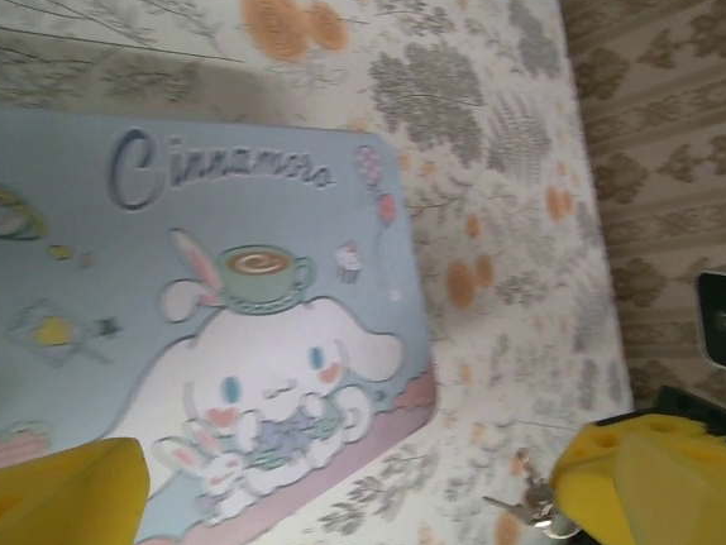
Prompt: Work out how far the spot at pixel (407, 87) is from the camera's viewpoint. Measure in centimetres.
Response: 36.1

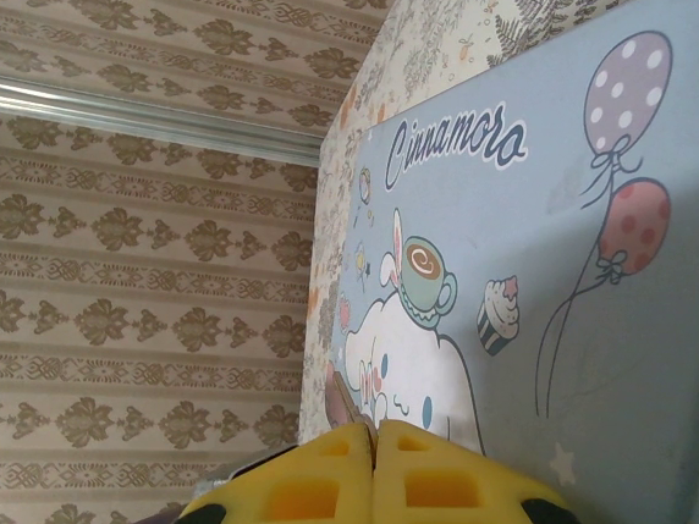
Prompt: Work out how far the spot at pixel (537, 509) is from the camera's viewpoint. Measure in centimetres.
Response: 6.0

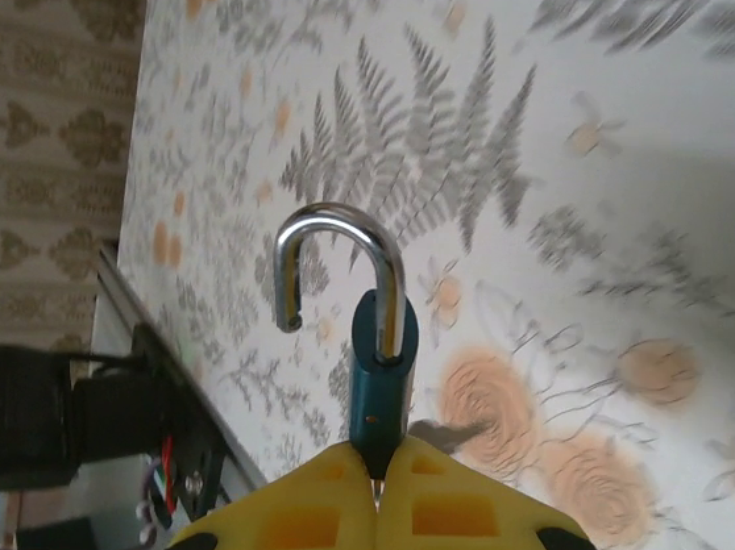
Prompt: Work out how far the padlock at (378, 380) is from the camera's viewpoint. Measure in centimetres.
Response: 8.3

